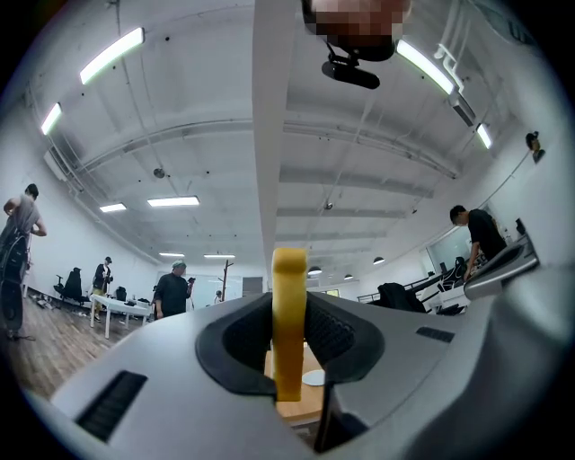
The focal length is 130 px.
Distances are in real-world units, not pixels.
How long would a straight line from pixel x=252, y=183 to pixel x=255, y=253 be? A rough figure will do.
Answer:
419 centimeters
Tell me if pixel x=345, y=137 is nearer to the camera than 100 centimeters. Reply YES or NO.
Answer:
NO
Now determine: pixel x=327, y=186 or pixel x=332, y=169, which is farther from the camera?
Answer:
pixel x=327, y=186
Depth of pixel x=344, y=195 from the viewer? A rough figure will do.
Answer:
369 centimeters
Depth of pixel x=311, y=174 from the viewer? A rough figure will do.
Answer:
301 centimeters
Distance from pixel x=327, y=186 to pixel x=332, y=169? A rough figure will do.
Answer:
52 centimeters
